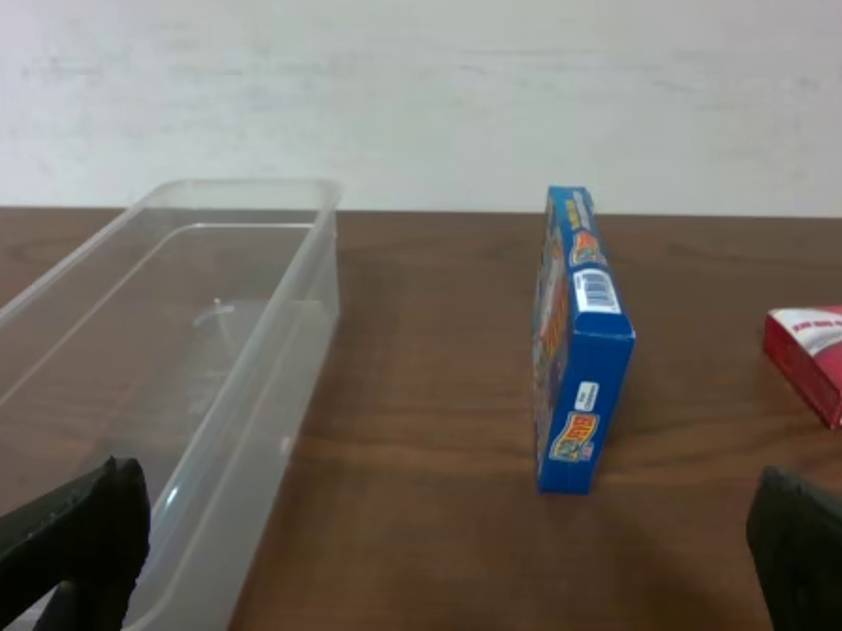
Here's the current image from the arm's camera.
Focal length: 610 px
What's the spacing between the jaw tips and the blue box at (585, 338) (m)?
Close to 0.176 m.

Along the approach direction, how far must the gripper still advance to reach the container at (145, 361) (m)?
The container: 0.271 m.

If I wanted my jaws lined up with the container, how far would I slide sideways (m)?
About 0.200 m to the left.

